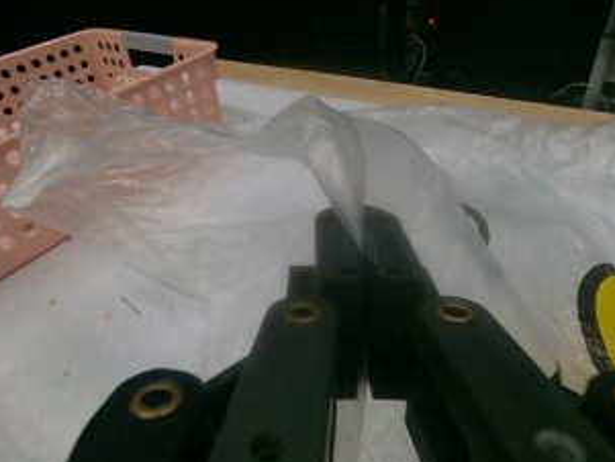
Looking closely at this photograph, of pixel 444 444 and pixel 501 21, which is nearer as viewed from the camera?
pixel 444 444

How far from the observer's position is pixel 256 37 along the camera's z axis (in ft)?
4.70

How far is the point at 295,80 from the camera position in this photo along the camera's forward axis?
0.55 m

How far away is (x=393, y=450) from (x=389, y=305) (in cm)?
11.3

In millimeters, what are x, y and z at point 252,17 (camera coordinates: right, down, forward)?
(-173, -673, 1394)

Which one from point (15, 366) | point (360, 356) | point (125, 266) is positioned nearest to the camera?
point (360, 356)

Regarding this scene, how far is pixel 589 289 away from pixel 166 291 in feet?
0.74

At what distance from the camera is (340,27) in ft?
4.78

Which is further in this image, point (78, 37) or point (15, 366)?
point (78, 37)

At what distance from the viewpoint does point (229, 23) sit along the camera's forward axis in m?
1.36

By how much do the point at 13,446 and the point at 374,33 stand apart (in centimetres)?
169.4

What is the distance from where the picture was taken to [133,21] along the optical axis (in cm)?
111.2

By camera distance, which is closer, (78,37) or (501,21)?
(78,37)

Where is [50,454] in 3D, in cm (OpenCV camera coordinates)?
(-10.9, 9.5, 19.0)

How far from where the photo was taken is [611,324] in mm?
199

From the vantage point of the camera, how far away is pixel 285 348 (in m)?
0.06

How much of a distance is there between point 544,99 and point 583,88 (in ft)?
0.46

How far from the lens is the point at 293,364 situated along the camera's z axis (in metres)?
0.06

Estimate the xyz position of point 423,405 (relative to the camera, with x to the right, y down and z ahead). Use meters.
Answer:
(0.019, 0.028, 0.072)

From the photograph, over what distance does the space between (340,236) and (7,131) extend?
466 mm

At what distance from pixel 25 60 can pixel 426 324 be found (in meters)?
0.50

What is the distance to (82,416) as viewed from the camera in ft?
0.66

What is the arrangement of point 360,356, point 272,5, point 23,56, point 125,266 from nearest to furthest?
point 360,356 < point 125,266 < point 23,56 < point 272,5
